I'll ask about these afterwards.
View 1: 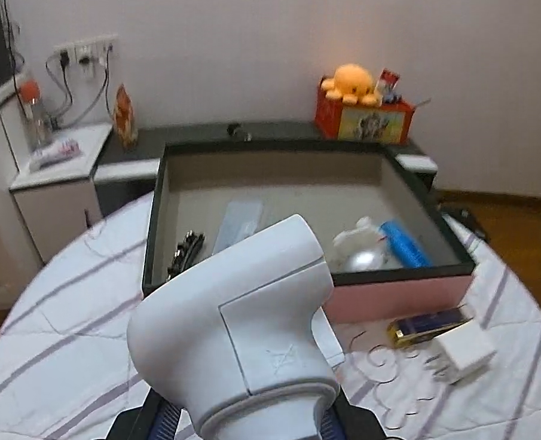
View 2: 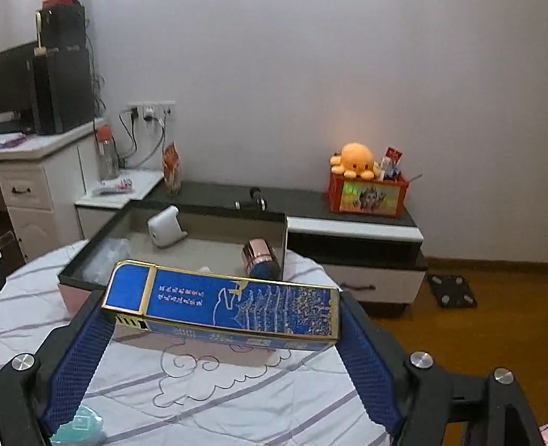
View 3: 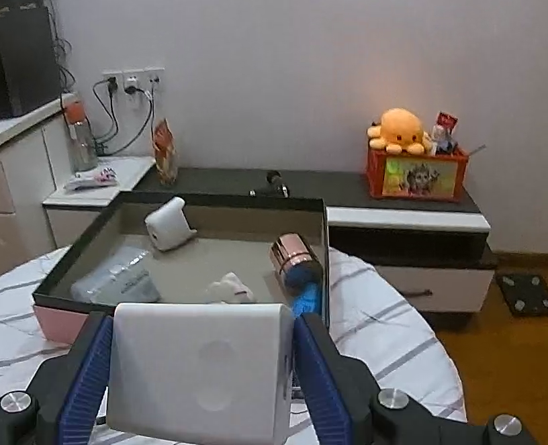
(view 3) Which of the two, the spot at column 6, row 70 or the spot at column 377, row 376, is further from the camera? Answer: the spot at column 6, row 70
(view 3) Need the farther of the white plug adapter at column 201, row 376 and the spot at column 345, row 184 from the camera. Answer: the spot at column 345, row 184
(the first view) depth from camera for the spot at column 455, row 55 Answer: approx. 1357 mm
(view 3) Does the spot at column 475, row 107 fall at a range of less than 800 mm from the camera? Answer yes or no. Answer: no
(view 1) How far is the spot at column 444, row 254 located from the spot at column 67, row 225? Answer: approx. 1162 mm
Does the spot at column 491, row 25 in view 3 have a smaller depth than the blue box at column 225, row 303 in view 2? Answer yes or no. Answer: no
